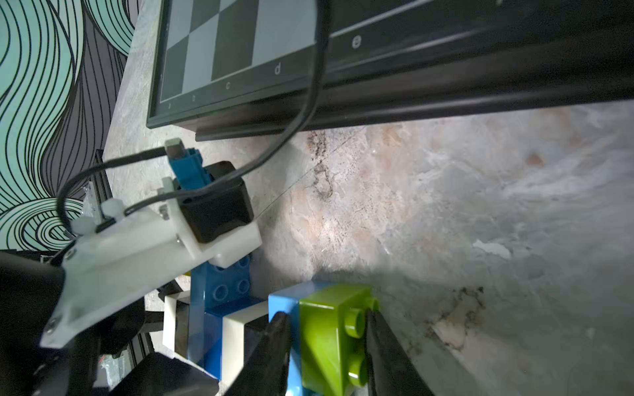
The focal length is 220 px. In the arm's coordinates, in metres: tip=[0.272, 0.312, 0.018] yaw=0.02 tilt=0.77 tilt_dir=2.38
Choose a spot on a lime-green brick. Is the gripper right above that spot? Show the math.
Lime-green brick: at (333, 310)
Spot straight below the gripper: (324, 322)
Gap right in the image: about 0.010 m
Gap up in the image: about 0.011 m
Image right, in the arm's axes = (cos(yaw), sin(yaw)) = (cos(0.02), sin(0.02)) = (1.000, 0.020)
Image up, in the arm's axes = (-sin(yaw), cos(yaw)) = (-0.020, 1.000)
Move = gap right * image right + gap up * image up = 0.010 * (1.000, 0.020) + 0.011 * (-0.020, 1.000) = (0.010, 0.011) m
Goal = tip + move = (0.272, 0.312) + (0.010, 0.011) = (0.282, 0.323) m
Length of the move = sqrt(0.010^2 + 0.011^2) = 0.015 m
Lined up (within 0.02 m)? 0.015 < 0.02, so yes
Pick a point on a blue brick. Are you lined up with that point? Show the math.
Blue brick: at (285, 299)
Spot straight below the gripper: (324, 322)
Gap right in the image: about -0.014 m
Gap up in the image: about 0.009 m
Image right, in the arm's axes = (cos(yaw), sin(yaw)) = (cos(0.02), sin(0.02)) = (1.000, 0.020)
Image up, in the arm's axes = (-sin(yaw), cos(yaw)) = (-0.020, 1.000)
Move = gap right * image right + gap up * image up = -0.014 * (1.000, 0.020) + 0.009 * (-0.020, 1.000) = (-0.014, 0.009) m
Goal = tip + move = (0.272, 0.312) + (-0.014, 0.009) = (0.258, 0.321) m
Length of the move = sqrt((-0.014)^2 + 0.009^2) = 0.017 m
Lined up (within 0.02 m)? 0.017 < 0.02, so yes
